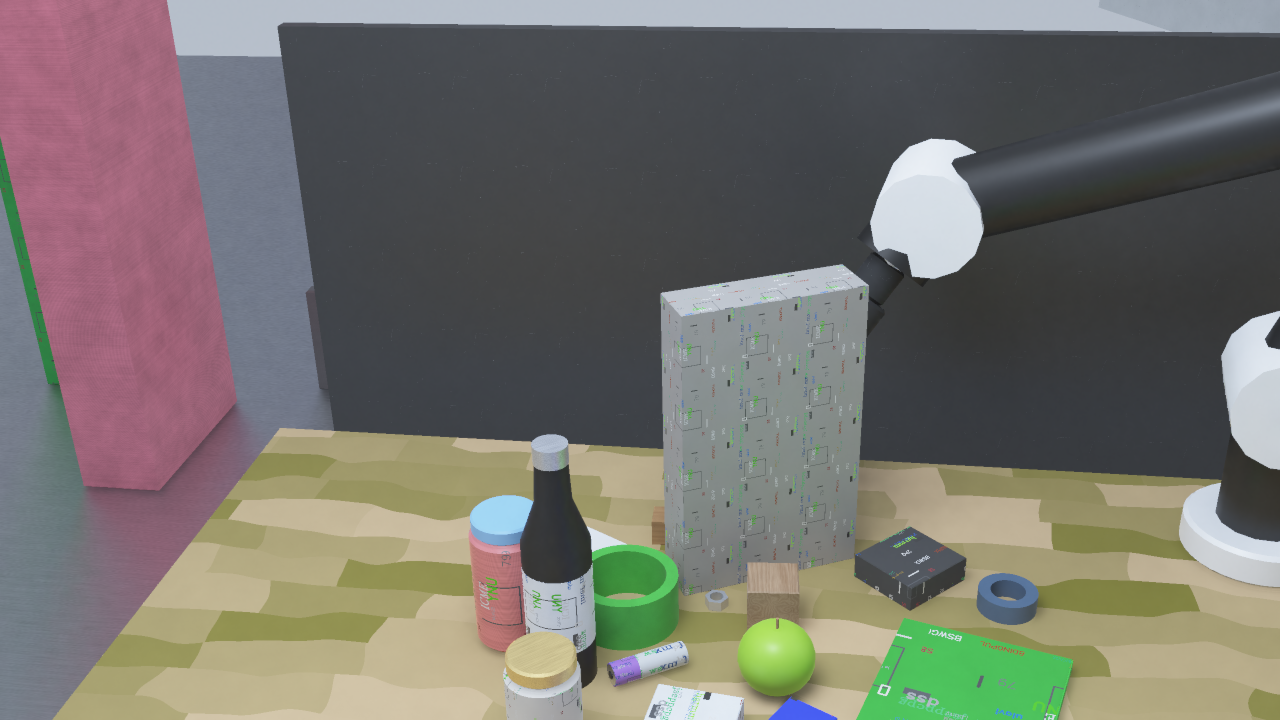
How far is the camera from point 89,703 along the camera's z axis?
1.18 metres

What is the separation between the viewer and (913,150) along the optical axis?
140.3 centimetres

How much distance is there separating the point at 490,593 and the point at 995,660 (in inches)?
17.46

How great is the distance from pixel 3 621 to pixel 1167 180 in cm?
198.8

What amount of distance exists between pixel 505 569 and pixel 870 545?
39.4cm

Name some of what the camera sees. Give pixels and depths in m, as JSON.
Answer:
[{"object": "box", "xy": [910, 567], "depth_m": 1.288}]

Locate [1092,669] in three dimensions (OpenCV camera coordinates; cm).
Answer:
(39.4, 27.0, 119.2)

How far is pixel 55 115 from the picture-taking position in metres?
2.35

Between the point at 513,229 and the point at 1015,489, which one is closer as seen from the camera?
the point at 1015,489

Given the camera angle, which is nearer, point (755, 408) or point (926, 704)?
point (926, 704)

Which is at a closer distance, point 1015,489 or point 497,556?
point 497,556

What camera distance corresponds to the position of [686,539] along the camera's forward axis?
1.27 metres

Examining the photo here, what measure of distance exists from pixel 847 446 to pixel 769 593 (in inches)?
6.40

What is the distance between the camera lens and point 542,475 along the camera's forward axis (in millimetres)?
1102

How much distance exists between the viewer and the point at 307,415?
294.6cm

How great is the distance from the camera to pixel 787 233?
5.261 feet

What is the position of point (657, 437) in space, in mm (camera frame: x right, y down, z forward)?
(22, 99, 1753)

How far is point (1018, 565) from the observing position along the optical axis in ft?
4.37
